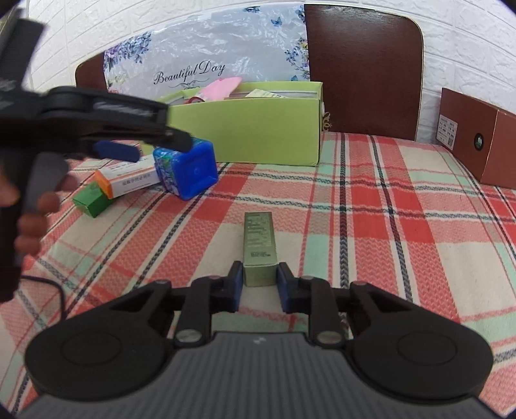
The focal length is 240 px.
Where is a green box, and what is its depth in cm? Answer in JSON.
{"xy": [260, 259], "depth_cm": 13.8}
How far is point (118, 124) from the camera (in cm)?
11.3
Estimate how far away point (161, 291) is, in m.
0.082
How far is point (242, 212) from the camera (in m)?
0.235
